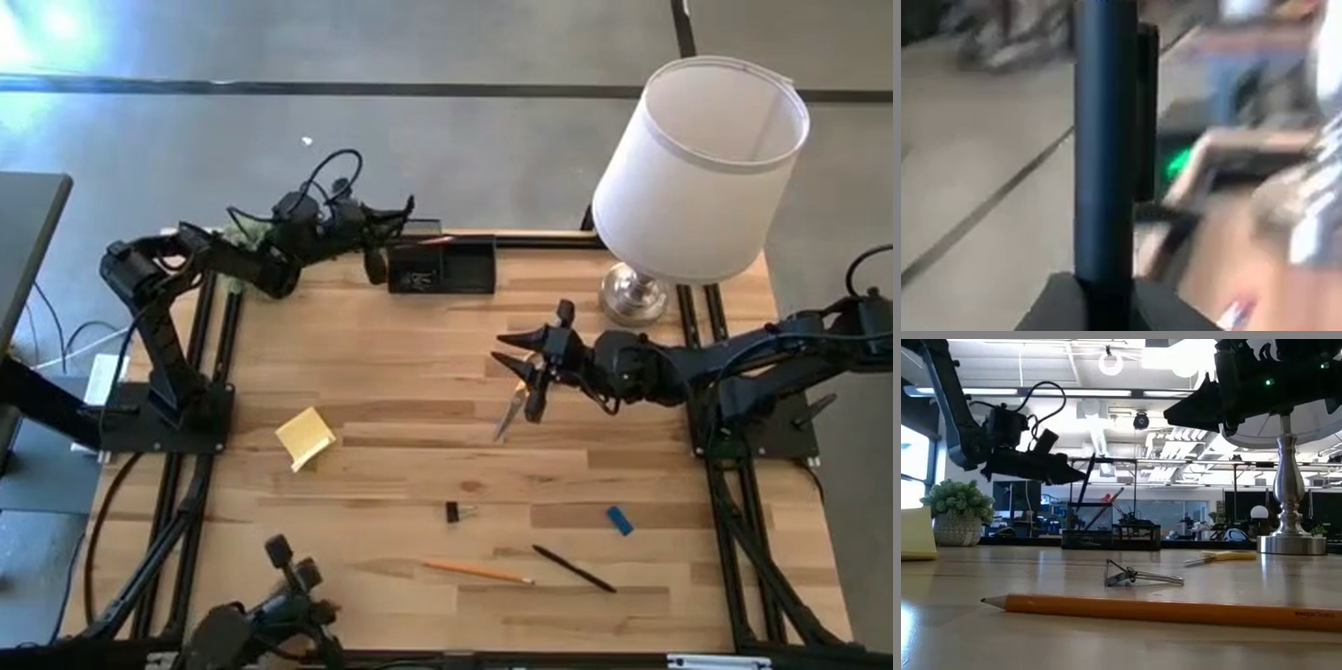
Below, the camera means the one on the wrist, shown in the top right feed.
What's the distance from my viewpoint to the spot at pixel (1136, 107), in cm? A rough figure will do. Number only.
10
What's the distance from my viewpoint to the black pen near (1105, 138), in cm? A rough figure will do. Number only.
10
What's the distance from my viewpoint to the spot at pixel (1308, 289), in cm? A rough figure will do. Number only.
45
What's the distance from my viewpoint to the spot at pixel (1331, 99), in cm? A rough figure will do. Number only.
48
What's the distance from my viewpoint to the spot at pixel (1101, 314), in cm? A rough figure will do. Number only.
9
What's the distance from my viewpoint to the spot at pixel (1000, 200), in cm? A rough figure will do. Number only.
300
